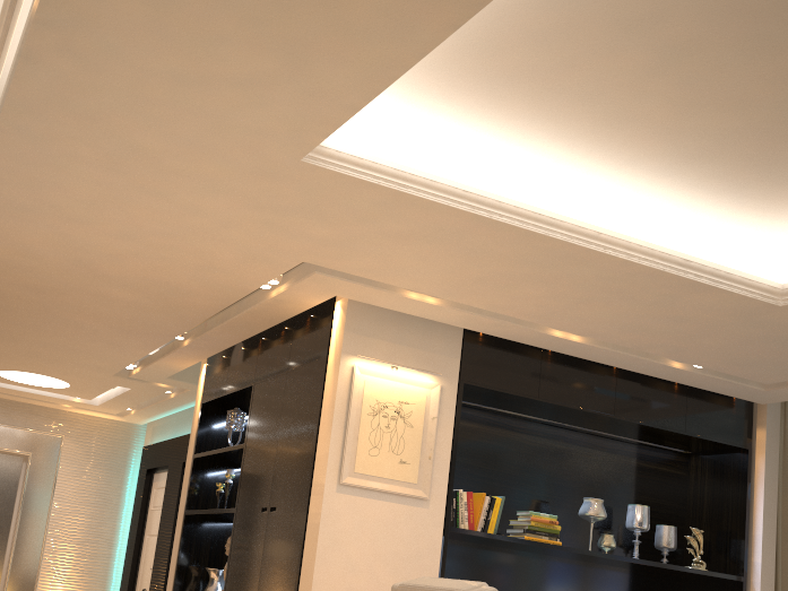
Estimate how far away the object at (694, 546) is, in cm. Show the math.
Endpoints: (693, 527), (697, 569)
Real size ≈ 30.0 cm
Apparent size = √((697 - 693)² + (569 - 527)²) = 42 px
Focal length ≈ 1000 px
Depth = focal length × real size / apparent size = 1000 × 30.0 / 42 = 714.3 cm
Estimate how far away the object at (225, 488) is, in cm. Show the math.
Endpoints: (230, 468), (217, 508)
Real size ≈ 33.2 cm
Apparent size = √((230 - 217)² + (508 - 468)²) = 42 px
Depth = focal length × real size / apparent size = 1000 × 33.2 / 42 = 790.5 cm
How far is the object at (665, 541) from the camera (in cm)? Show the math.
Endpoints: (667, 524), (664, 563)
Real size ≈ 28.0 cm
Apparent size = √((667 - 664)² + (563 - 524)²) = 39 px
Depth = focal length × real size / apparent size = 1000 × 28.0 / 39 = 717.9 cm
